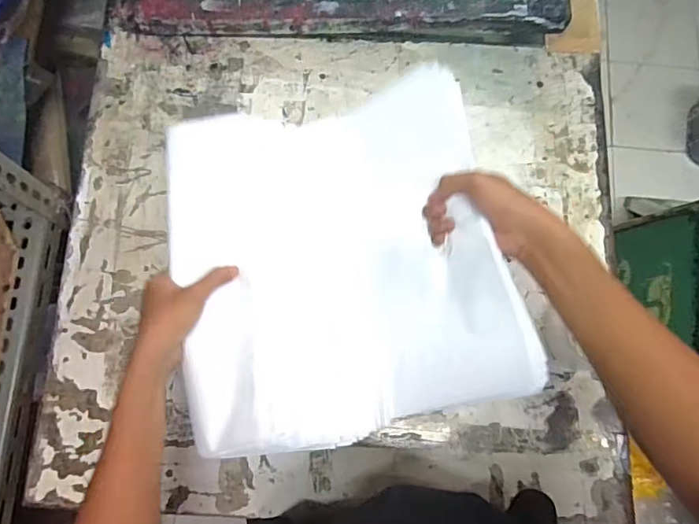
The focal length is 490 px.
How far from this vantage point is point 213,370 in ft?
1.609

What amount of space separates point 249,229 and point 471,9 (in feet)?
1.354

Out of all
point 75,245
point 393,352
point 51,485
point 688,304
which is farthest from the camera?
point 688,304

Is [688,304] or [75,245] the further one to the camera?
[688,304]

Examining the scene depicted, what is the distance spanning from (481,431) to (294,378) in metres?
0.268

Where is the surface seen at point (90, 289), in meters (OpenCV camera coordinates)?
(-0.333, 0.036, 0.617)

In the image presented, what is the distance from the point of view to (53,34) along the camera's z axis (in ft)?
3.609

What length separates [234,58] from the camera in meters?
0.702

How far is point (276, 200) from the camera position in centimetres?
57.7

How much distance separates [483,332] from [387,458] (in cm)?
23.3

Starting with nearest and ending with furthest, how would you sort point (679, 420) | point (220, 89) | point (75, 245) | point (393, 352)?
point (679, 420) < point (393, 352) < point (75, 245) < point (220, 89)

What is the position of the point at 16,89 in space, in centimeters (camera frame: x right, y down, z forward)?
(-60.0, -31.2, 86.0)

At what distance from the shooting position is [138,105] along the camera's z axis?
2.224 feet

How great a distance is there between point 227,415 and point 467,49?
0.595m

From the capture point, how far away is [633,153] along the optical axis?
5.377ft

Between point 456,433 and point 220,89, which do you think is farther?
point 220,89

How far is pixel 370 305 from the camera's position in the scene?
0.521 m

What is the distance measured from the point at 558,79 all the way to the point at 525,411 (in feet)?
1.515

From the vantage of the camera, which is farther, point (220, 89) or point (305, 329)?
point (220, 89)

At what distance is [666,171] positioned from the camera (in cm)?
160.4

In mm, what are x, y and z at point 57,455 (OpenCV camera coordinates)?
(-346, 229, 568)

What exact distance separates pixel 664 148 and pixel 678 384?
1503 millimetres

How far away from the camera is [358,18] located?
663mm
